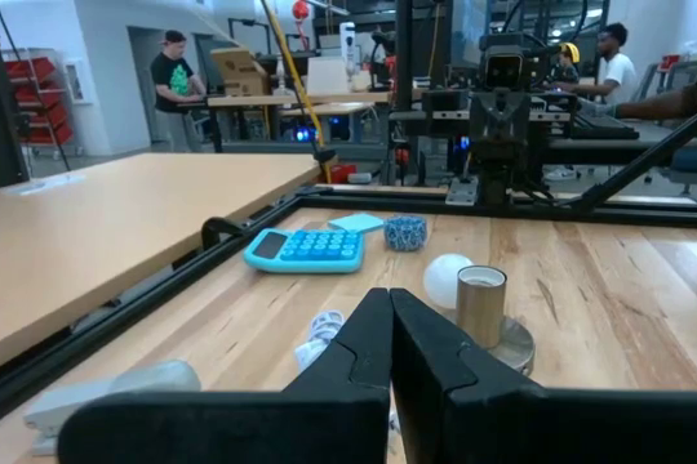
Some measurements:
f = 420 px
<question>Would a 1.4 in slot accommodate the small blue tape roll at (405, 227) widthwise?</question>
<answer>No</answer>
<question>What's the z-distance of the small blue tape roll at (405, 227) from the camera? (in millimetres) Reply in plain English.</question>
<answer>The camera is separated from the small blue tape roll at (405, 227) by 577 mm.</answer>
